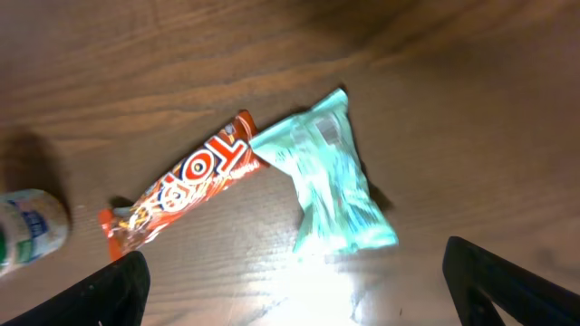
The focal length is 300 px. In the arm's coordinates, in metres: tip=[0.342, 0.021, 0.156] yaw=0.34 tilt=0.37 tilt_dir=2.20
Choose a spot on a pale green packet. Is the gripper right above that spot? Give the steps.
Pale green packet: pixel (304, 145)
Going straight down, the gripper lands at: (307, 195)
Gap right in the picture ≈ -0.002 m
Gap up in the picture ≈ 0.038 m
Picture right, in the arm's axes = (cos(yaw), sin(yaw)) = (cos(0.34), sin(0.34)) = (0.943, 0.333)
Picture up, in the arm's axes = (-sin(yaw), cos(yaw)) = (-0.333, 0.943)
Move = gap right × picture right + gap up × picture up = -0.002 × (0.943, 0.333) + 0.038 × (-0.333, 0.943) = (-0.015, 0.035) m
Goal = tip + move = (0.342, 0.021) + (-0.015, 0.035) = (0.327, 0.056) m
Distance to move = √((-0.015)² + 0.035²) = 0.038 m
Lined up (within 0.02 m)? 0.038 ≥ 0.02, so no
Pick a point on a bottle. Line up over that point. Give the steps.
Bottle: pixel (33, 213)
Going straight down, the gripper lands at: (307, 195)
Gap right in the picture ≈ -0.236 m
Gap up in the picture ≈ -0.022 m
Picture right, in the arm's axes = (cos(yaw), sin(yaw)) = (cos(0.34), sin(0.34)) = (0.943, 0.333)
Picture up, in the arm's axes = (-sin(yaw), cos(yaw)) = (-0.333, 0.943)
Move = gap right × picture right + gap up × picture up = -0.236 × (0.943, 0.333) + (-0.022) × (-0.333, 0.943) = (-0.215, -0.099) m
Goal = tip + move = (0.342, 0.021) + (-0.215, -0.099) = (0.127, -0.078) m
Distance to move = √((-0.215)² + (-0.099)²) = 0.237 m
Lined up to begin with (within 0.02 m)? 0.237 ≥ 0.02, so no
